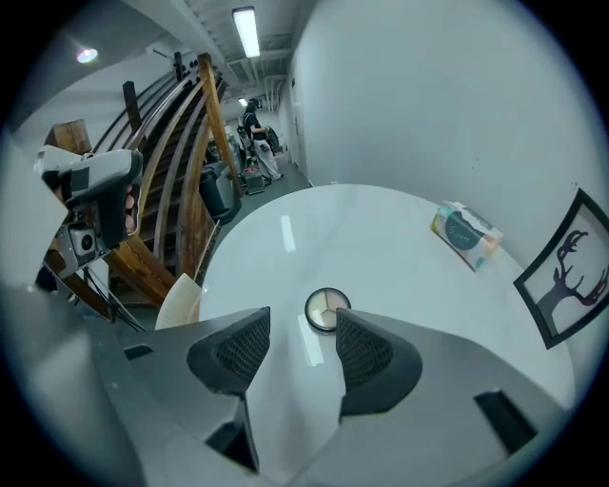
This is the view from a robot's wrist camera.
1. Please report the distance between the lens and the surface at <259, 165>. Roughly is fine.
In camera coordinates, the surface at <259, 165> has a depth of 241 cm.
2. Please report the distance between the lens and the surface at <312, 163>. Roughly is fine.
In camera coordinates, the surface at <312, 163> has a depth of 183 cm.
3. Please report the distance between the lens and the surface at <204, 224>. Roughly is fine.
In camera coordinates, the surface at <204, 224> has a depth of 130 cm.
